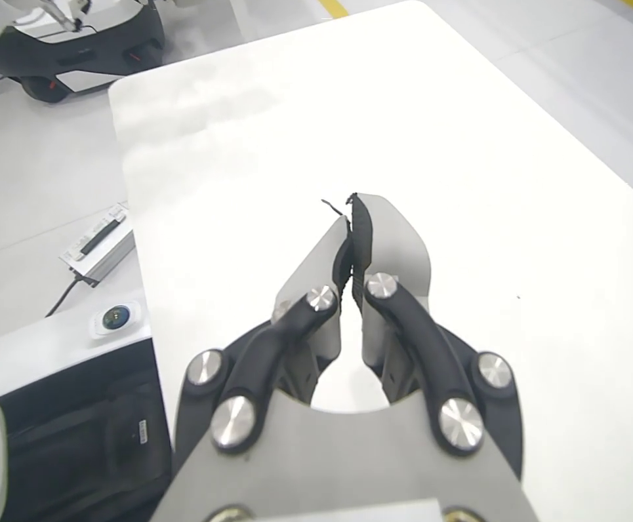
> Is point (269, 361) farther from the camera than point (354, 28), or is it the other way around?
point (354, 28)
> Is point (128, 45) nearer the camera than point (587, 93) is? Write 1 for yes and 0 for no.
0
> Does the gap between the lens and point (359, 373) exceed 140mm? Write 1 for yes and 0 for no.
1
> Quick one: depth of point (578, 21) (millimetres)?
1211mm
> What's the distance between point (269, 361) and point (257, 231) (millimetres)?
299mm
